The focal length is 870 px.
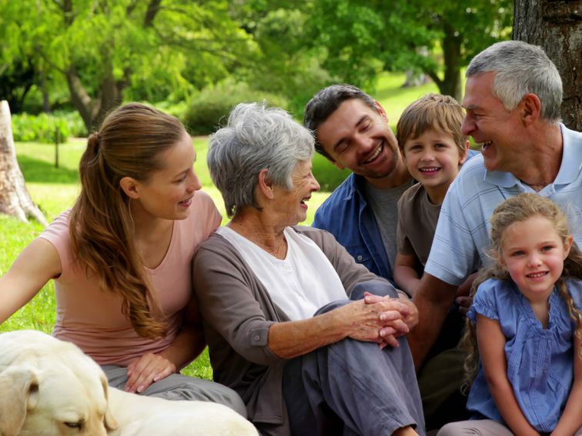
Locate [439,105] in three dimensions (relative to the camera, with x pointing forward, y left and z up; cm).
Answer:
(443, -76, 57)

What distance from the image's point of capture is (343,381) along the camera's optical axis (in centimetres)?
342

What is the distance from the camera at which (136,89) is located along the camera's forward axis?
124 feet

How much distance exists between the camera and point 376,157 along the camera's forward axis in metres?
4.77

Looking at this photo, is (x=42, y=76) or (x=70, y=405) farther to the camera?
(x=42, y=76)

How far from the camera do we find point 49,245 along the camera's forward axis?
3492 millimetres

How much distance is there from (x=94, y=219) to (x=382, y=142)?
1.83 metres

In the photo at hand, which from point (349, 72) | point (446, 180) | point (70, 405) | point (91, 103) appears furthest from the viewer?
point (91, 103)

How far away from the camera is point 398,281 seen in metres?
4.51

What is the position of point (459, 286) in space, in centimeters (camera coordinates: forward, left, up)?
(424, -82, -33)

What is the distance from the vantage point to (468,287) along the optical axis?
168 inches

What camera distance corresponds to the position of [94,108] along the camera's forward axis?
1087 inches

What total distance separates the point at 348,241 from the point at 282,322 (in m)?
1.39

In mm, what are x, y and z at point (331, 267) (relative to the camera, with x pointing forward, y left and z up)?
(3998, -188, -227)

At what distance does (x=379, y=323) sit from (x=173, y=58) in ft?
74.4

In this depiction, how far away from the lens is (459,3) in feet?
69.5

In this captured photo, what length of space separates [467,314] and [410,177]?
1350 mm

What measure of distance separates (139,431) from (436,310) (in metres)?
1.61

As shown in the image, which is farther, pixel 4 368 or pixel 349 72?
pixel 349 72

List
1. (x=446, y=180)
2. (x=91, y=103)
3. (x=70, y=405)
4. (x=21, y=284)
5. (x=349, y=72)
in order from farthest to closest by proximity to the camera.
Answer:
(x=91, y=103)
(x=349, y=72)
(x=446, y=180)
(x=21, y=284)
(x=70, y=405)

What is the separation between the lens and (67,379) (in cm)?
288

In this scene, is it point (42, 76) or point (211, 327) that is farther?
point (42, 76)

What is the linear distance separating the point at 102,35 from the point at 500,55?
2088 cm
